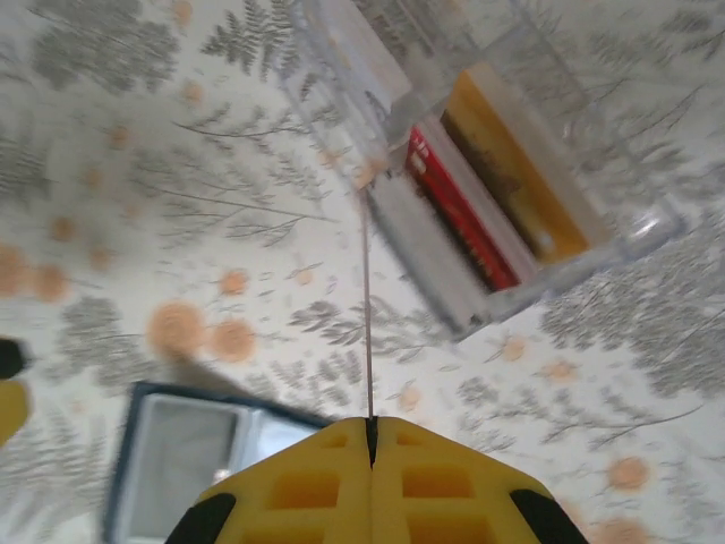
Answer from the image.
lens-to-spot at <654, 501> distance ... 246 mm
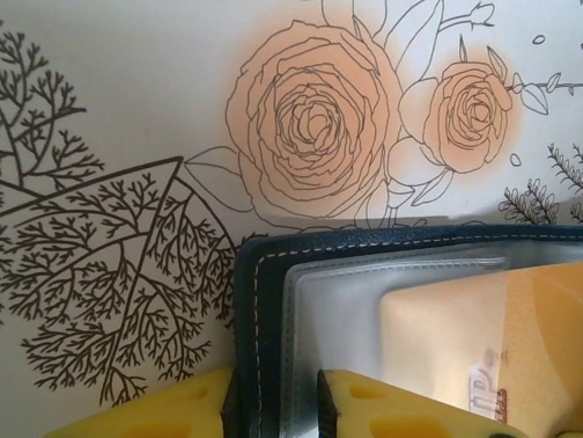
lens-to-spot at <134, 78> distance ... 75 mm
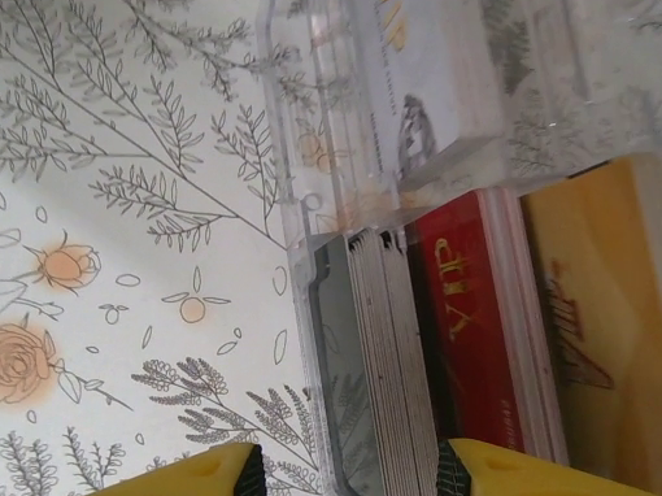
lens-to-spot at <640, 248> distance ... 106 mm
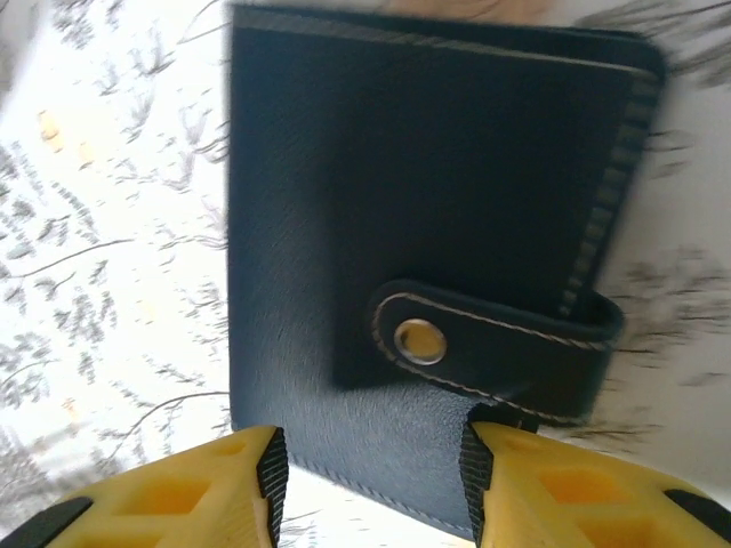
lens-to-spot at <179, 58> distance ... 112 mm
